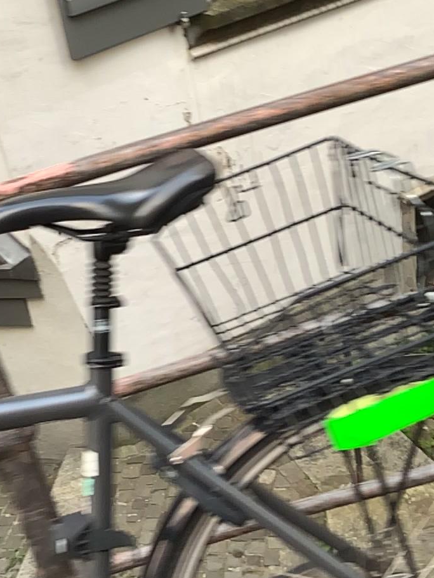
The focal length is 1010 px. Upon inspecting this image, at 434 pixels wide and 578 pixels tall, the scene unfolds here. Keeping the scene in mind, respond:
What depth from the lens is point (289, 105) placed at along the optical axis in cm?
113

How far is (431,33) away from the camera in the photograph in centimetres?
464

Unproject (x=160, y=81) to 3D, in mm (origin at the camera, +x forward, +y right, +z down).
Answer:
(4225, -237, -873)

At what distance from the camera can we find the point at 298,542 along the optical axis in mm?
1262

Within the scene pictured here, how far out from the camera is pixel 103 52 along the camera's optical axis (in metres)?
4.03

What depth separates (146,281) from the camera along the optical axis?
184 inches

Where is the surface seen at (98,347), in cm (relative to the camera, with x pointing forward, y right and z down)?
(130, -15, 8)

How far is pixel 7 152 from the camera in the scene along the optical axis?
4.21 metres

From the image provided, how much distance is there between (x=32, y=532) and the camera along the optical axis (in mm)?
1374

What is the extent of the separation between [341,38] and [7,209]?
369 centimetres

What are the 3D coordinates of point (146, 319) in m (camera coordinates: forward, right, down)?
(4.62, -0.32, 0.14)

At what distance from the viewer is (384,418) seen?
1.07 metres

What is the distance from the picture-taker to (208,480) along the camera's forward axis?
121 cm
